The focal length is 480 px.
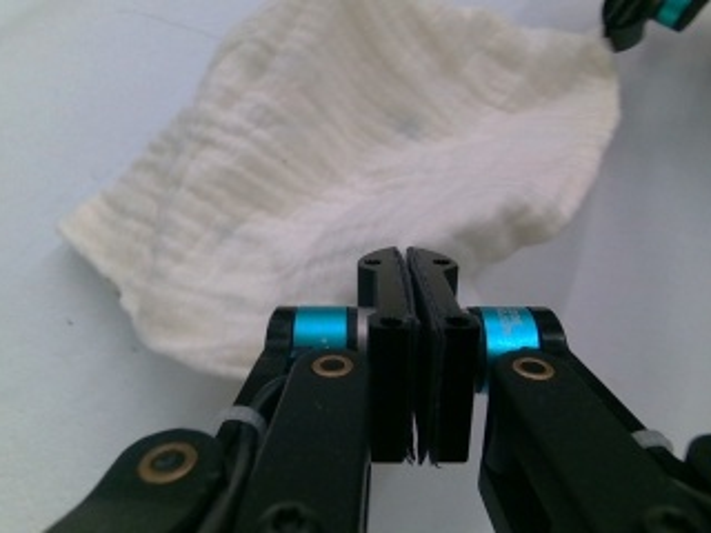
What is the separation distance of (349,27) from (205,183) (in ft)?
0.30

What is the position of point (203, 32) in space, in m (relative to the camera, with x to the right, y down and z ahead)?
(-0.099, -0.153, 0.313)

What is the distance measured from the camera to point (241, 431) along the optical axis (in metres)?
0.06

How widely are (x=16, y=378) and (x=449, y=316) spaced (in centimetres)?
18.5

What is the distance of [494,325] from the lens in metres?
0.09

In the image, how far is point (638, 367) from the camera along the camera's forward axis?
0.20 meters

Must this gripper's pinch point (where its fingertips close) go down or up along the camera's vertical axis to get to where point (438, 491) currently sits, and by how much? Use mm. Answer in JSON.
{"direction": "down", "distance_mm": 73}

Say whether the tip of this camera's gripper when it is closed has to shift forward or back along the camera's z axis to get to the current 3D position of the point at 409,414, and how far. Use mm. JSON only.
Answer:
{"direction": "back", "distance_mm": 31}

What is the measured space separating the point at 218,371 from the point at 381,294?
8.0 cm

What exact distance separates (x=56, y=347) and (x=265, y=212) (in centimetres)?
10.3

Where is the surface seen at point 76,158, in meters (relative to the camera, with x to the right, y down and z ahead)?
(-0.146, -0.056, 0.250)

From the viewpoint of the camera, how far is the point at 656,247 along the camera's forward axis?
23.2 centimetres

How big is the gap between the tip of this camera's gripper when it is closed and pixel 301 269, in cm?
6.2

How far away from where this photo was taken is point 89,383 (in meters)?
0.19

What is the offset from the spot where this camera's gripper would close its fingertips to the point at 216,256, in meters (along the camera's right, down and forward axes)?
(-0.059, -0.011, 0.058)

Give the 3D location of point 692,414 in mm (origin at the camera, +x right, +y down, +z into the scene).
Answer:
(133, 58, 189)

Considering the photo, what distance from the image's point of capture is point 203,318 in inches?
6.31

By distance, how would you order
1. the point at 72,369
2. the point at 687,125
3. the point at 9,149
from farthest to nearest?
the point at 687,125 > the point at 9,149 > the point at 72,369

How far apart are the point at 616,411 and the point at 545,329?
0.02 m

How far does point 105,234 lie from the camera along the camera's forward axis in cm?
18.7

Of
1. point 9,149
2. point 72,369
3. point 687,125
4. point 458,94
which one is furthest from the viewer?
point 687,125

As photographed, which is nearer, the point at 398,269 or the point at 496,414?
the point at 496,414

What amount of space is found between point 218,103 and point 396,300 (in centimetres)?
13.4

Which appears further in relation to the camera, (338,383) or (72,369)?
(72,369)

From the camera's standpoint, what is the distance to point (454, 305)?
0.09 meters

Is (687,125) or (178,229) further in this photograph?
(687,125)

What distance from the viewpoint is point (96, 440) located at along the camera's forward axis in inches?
6.92
